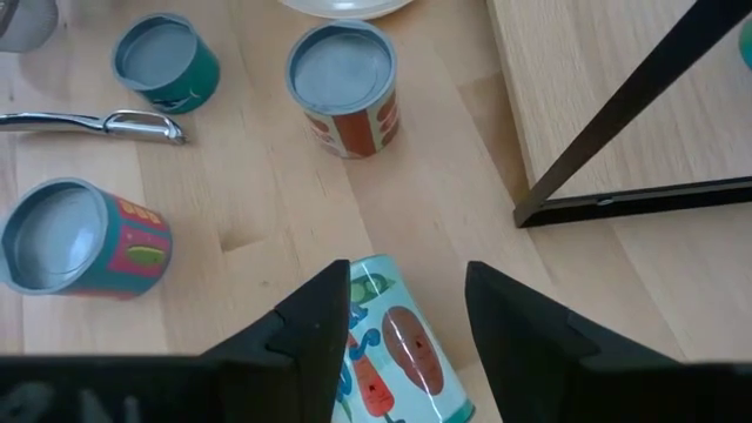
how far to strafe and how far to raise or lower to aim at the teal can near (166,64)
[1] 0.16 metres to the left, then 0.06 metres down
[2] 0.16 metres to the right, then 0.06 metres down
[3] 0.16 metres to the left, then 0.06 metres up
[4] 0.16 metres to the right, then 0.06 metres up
[3] 0.16 metres to the left, then 0.06 metres up

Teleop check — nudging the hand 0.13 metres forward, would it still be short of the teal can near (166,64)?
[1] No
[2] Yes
[2] Yes

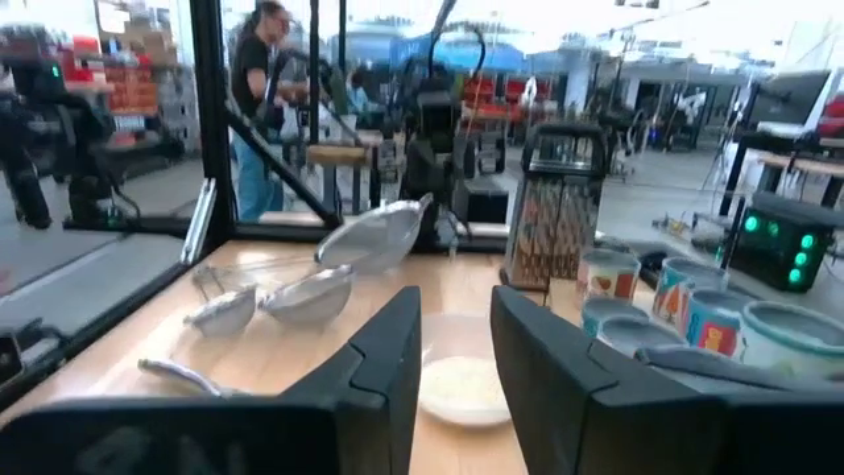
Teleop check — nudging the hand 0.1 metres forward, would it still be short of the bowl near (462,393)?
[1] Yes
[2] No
[1] Yes

